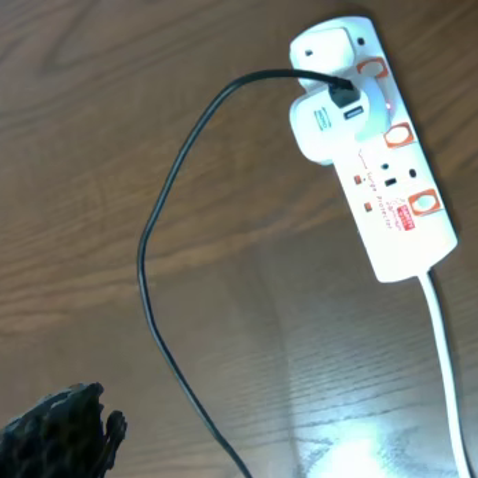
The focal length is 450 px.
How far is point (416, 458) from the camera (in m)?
0.358
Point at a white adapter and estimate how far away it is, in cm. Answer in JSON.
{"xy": [352, 124], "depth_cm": 31.0}
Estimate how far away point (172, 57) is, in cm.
41.0
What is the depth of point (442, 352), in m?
0.345
